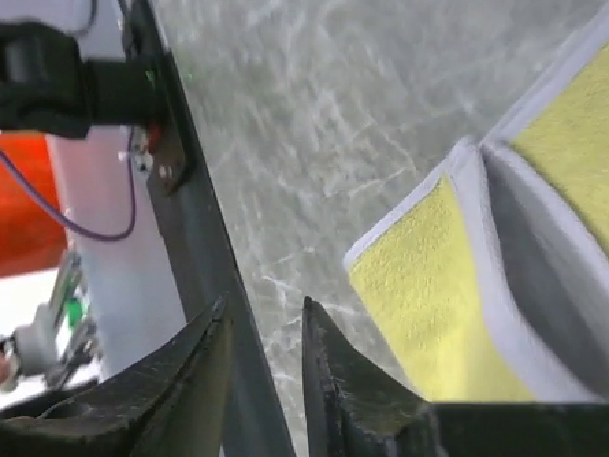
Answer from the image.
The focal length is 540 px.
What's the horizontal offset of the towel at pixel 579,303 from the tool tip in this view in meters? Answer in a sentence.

The horizontal offset in the image from the tool tip to the towel at pixel 579,303 is 0.115 meters to the right.

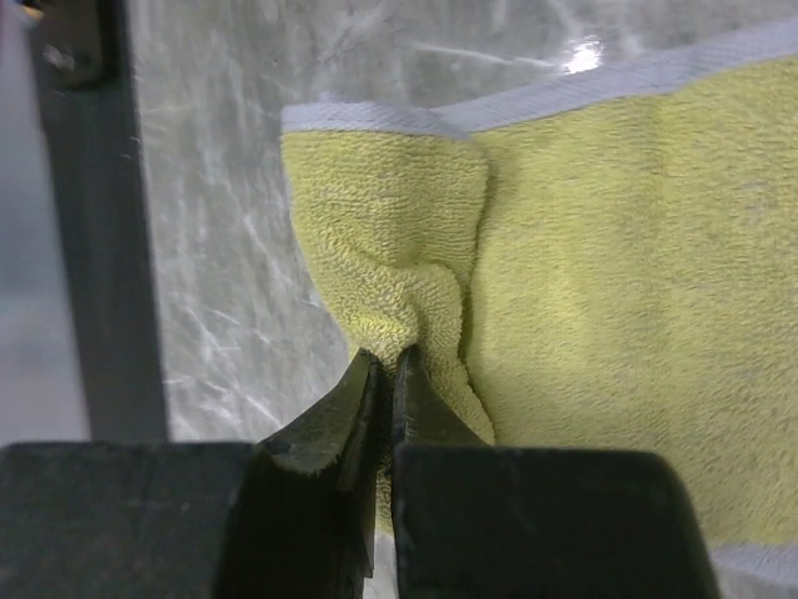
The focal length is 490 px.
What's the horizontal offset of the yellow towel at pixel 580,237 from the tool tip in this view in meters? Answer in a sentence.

The horizontal offset in the image from the tool tip to the yellow towel is 0.050 meters to the right.

